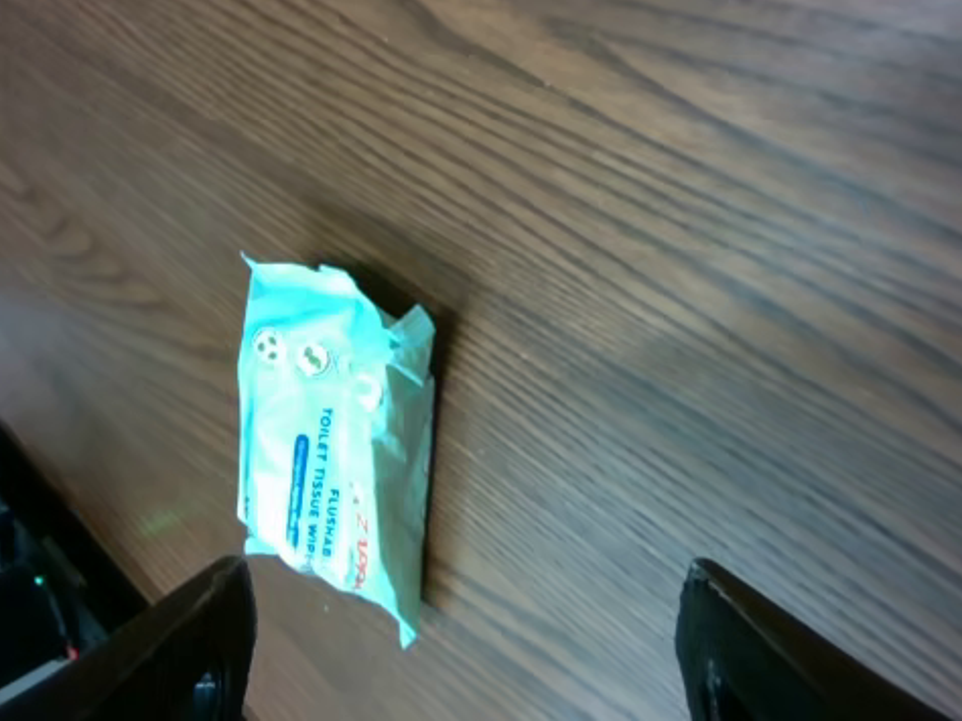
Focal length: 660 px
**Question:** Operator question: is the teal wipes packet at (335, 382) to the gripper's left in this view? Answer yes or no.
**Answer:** Yes.

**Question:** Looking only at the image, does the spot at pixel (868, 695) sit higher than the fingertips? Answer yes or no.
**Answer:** No.

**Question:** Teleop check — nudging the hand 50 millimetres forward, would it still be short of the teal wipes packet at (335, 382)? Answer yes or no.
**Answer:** Yes.

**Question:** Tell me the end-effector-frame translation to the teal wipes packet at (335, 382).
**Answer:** 41 millimetres to the left, 24 millimetres down, 113 millimetres forward.

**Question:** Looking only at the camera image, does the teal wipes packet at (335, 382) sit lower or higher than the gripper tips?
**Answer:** Higher.

